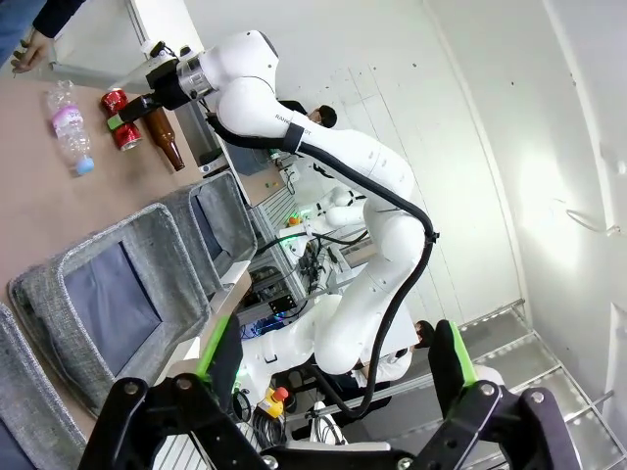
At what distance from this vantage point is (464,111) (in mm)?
2934

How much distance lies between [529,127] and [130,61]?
267.7cm

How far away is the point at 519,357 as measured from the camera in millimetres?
2837

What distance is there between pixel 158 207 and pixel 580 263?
2.621 m

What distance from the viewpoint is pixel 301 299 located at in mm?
2099

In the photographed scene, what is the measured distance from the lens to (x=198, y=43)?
1.396 m

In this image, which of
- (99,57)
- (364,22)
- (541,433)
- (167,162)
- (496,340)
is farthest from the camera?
(496,340)

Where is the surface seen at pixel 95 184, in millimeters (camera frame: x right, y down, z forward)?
(-383, -98, 537)

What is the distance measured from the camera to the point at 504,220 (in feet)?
10.280

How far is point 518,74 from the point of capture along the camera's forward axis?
1.960 m

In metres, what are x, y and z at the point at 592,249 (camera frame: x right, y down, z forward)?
(1.838, 0.059, 1.827)

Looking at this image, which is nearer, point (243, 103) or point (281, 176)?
point (243, 103)

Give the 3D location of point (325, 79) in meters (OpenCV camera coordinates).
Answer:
(0.115, -1.502, 3.094)

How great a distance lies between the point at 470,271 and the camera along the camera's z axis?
10.899 feet

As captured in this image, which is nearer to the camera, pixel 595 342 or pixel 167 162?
pixel 167 162

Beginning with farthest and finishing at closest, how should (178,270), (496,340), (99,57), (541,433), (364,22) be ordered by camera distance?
1. (496,340)
2. (364,22)
3. (99,57)
4. (178,270)
5. (541,433)

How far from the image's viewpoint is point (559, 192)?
2.038 metres

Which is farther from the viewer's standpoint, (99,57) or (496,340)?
(496,340)

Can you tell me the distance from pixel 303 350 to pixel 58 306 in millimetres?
658

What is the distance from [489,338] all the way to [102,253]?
358.8 centimetres

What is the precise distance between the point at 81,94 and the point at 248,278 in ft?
2.250

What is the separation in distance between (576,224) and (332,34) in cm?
262.0

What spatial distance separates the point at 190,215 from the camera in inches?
25.04
